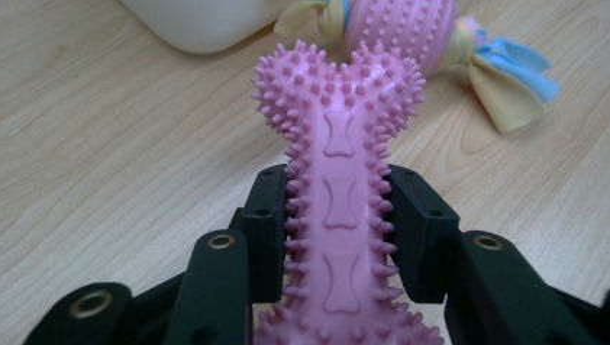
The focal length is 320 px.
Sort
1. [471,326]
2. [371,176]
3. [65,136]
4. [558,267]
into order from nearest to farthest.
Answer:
[471,326]
[371,176]
[558,267]
[65,136]

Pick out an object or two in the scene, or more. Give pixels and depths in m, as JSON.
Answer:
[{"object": "bone", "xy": [338, 135], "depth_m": 0.089}, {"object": "ball toy", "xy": [407, 26], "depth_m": 0.143}]

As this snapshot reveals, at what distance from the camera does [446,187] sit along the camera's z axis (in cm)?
16.0

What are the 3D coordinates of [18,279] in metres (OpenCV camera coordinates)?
(-0.129, 0.048, 0.140)

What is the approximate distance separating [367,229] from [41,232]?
0.159m

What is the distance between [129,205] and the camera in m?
0.156

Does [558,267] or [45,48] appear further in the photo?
[45,48]

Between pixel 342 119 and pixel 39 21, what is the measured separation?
241 mm

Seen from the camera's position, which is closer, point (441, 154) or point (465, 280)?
point (465, 280)

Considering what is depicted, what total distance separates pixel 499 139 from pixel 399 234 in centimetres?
12.6

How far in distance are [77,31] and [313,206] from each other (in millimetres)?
224

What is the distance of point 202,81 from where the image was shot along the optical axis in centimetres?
19.0

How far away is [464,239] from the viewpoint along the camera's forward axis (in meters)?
0.070

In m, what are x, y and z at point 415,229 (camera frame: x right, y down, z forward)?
(0.027, 0.014, 0.076)

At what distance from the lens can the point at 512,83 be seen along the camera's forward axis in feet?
0.530

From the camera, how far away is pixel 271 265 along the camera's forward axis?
76mm

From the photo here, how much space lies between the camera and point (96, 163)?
0.543ft

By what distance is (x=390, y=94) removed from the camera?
0.313 feet
